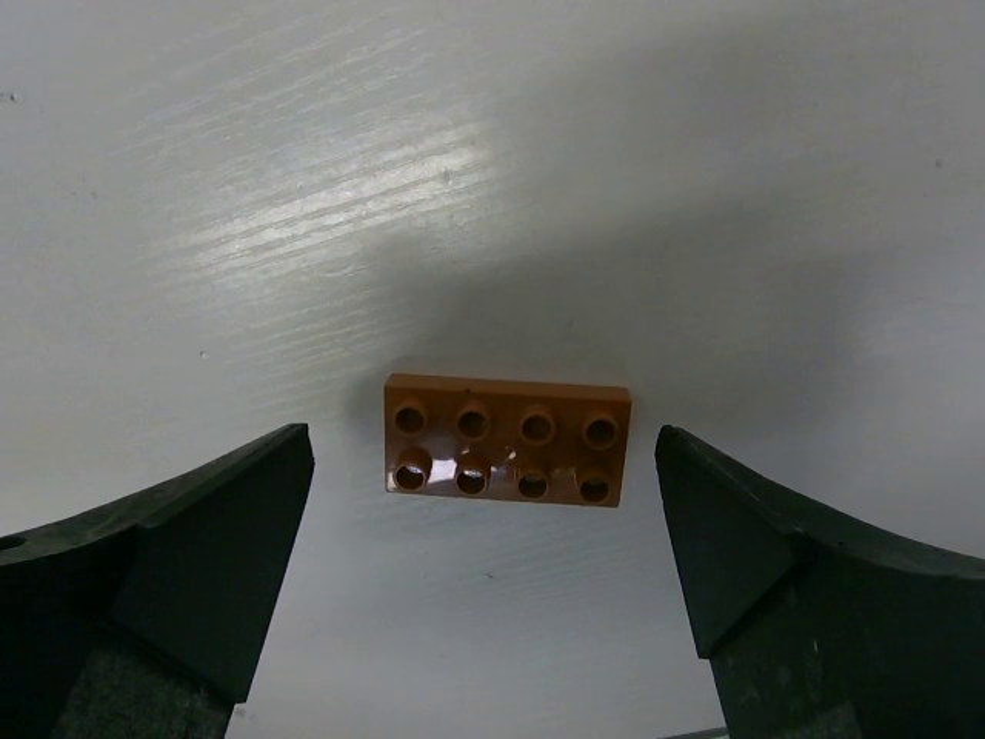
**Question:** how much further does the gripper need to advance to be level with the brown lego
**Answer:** Counting only the direction the gripper points, the brown lego is ahead of the jaw tips by 6 millimetres.

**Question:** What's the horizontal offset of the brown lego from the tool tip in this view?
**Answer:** The left/right displacement of the brown lego relative to the tool tip is 3 millimetres right.

